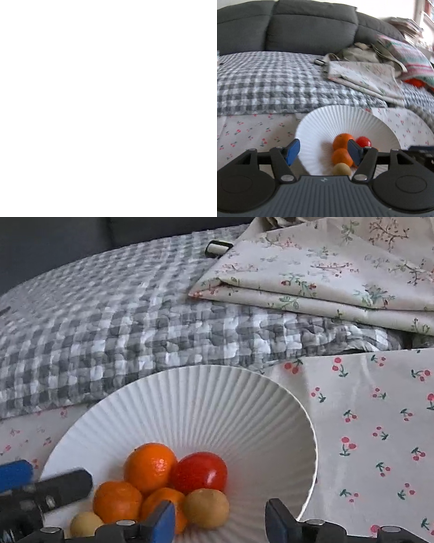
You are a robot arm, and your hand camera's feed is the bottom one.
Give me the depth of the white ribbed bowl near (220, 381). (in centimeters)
30 cm
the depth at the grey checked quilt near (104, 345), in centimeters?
38 cm
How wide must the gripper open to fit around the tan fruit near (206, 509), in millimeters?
30 mm
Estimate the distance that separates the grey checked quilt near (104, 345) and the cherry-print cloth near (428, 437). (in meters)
0.34 m
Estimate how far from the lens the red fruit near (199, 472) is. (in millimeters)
235 mm
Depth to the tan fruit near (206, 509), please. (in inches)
8 in
